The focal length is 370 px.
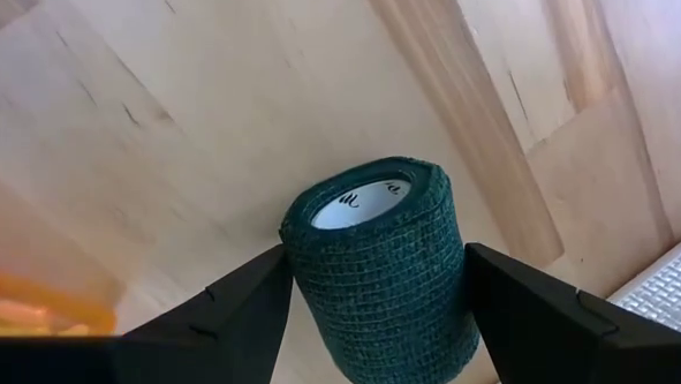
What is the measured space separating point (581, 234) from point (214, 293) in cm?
14.7

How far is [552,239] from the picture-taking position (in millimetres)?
148

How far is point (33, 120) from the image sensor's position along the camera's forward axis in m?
0.097

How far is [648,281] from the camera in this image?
0.162 meters

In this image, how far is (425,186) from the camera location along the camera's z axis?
91 mm

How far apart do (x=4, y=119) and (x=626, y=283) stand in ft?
0.772

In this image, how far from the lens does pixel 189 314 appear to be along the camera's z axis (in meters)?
0.064

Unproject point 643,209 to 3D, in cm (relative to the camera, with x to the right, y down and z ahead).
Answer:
(12.9, 0.7, 15.5)

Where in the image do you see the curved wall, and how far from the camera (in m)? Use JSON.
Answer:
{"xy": [309, 286], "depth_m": 0.093}

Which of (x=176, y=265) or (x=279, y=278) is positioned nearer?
(x=279, y=278)

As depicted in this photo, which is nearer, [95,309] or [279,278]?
[279,278]

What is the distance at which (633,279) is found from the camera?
0.542 feet

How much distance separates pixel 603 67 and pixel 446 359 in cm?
11.5

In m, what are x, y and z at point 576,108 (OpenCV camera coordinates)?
(0.085, -0.030, 0.132)

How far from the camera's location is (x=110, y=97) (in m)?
0.099

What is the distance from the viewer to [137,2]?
94mm

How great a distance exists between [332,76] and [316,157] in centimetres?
2.5

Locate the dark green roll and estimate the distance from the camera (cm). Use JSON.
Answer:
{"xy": [380, 241], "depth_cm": 8.3}
